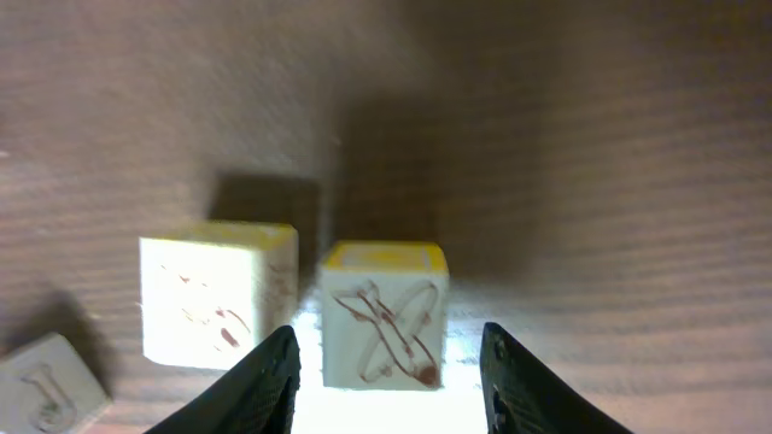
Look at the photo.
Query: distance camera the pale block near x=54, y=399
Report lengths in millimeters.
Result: Estimated at 115mm.
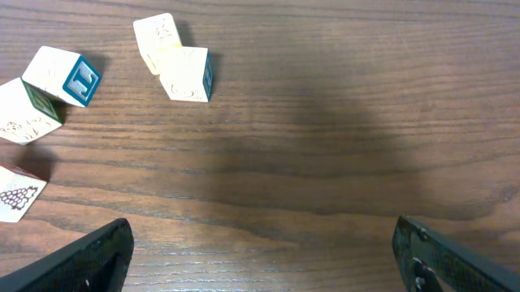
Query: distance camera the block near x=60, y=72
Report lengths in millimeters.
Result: Estimated at 181mm.
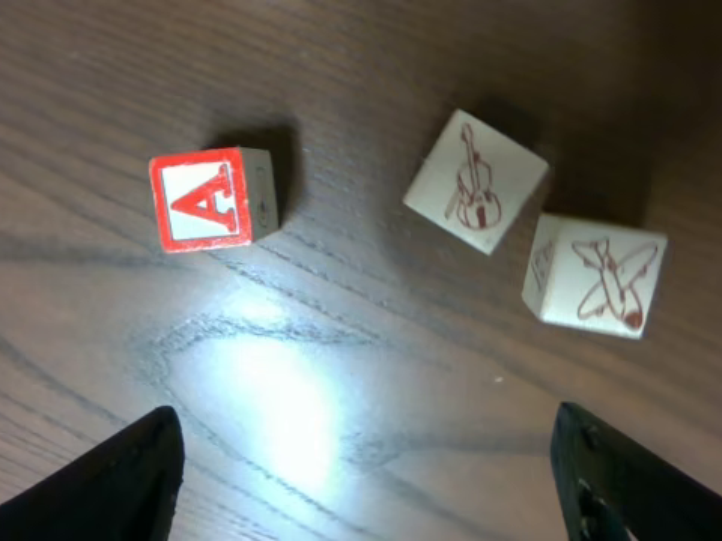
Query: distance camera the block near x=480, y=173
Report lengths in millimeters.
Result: Estimated at 136mm.
